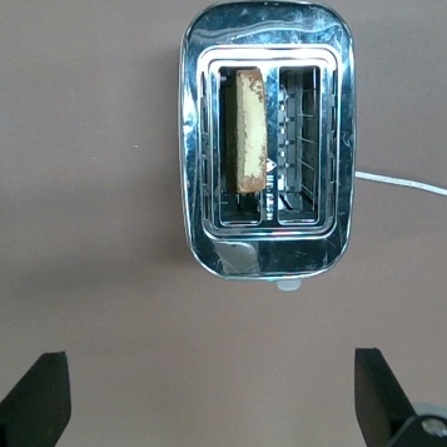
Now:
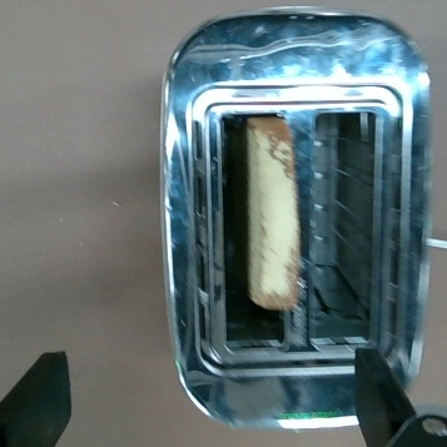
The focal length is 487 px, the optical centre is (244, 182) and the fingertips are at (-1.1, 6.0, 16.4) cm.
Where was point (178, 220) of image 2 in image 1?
[190, 135]
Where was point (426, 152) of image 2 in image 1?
[352, 92]
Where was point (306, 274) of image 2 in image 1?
[274, 173]
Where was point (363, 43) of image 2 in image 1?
[310, 21]
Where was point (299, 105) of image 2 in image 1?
[270, 61]
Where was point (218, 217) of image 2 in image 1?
[216, 136]
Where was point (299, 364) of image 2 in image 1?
[269, 233]
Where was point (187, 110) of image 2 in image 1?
[196, 63]
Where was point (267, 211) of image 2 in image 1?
[248, 122]
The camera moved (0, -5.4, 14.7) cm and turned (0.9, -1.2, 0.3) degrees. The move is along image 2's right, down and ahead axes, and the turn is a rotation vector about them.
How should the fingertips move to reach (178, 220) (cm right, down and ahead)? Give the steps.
Same point in image 1: (190, 135)
Lens distortion: small
Corrected for the turn = (190, 135) rotated by (-0.9, 1.2, -0.3) degrees = (200, 143)
Parallax in y = 143 - 220 = -77 px
Pixels from centre = 143 - 182 = -39 px
Depth = (focal length * move down - pixels from centre * move ahead) / parallax = (487 * (-5.4) - (-39) * 14.7) / (-77) = (-2629.8 - (-573.3)) / (-77) = -2056.5 / (-77) = 26.7 cm
Right of the camera = (x - centre x) * depth / focal length = (178 - 244) * 26.7 / 487 = -3.6 cm
Down from the camera = (y - centre y) * depth / focal length = (220 - 182) * 26.7 / 487 = 2.1 cm
Offset = (right, down, depth) - fingertips = (-3.6, 2.1, 26.7) - (-1.1, 6.0, 16.4) = (-2.5, -3.9, 10.3) cm
Is that point where the fingertips would close? no
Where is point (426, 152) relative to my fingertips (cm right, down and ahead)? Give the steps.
Same point in image 1: (352, 92)
Lens distortion: small
Corrected for the turn = (352, 92) rotated by (-0.9, 1.2, -0.3) degrees = (362, 99)
Parallax in x = 362 - 426 = -64 px
Pixels from centre = 362 - 244 = 118 px
Depth = (focal length * move right - pixels from centre * move ahead) / parallax = (487 * 0 - 118 * 14.7) / (-64) = (0 - 1734.6) / (-64) = -1734.6 / (-64) = 27.1 cm
Right of the camera = (x - centre x) * depth / focal length = (426 - 244) * 27.1 / 487 = 10.1 cm
Down from the camera = (y - centre y) * depth / focal length = (152 - 182) * 27.1 / 487 = -1.7 cm
Offset = (right, down, depth) - fingertips = (10.1, -1.7, 27.1) - (-1.1, 6.0, 16.4) = (11.2, -7.7, 10.7) cm
Is that point where the fingertips would close? no
